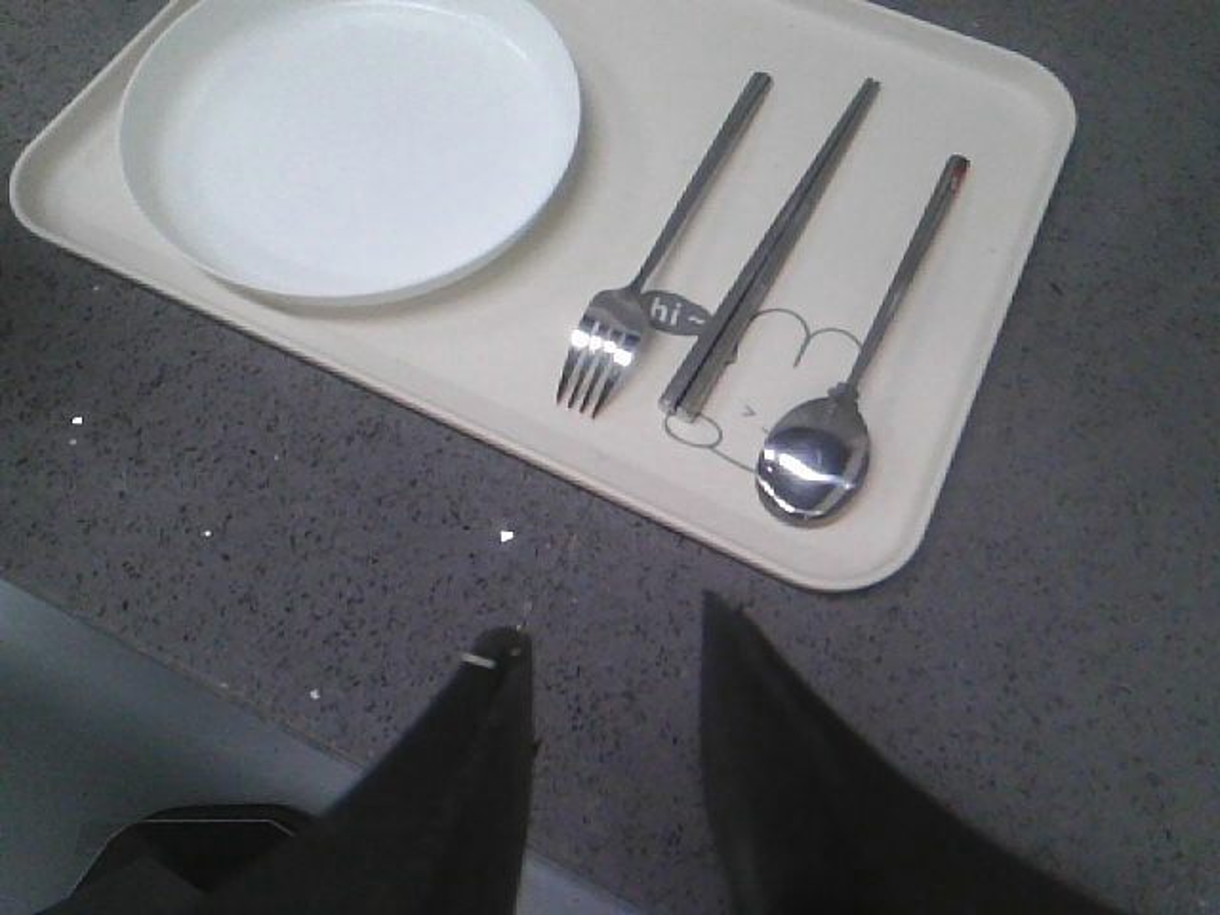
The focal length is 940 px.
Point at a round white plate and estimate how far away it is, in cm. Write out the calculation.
Location: (328, 151)
Opposite edges: (121, 151), (572, 151)
Apparent size = 572 − 121 = 451 px
Real size ≈ 17.7 cm
Distance = focal length × real size / apparent size = 940 × 17.7 / 451 = 36.9 cm
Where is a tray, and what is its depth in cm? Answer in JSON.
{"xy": [467, 353], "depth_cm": 35.1}
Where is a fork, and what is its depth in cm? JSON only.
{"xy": [603, 344], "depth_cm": 34.6}
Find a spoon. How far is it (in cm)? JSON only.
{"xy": [811, 467], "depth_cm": 32.0}
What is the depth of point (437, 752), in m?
0.084
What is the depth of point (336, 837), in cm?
7.1
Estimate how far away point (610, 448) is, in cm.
33.6
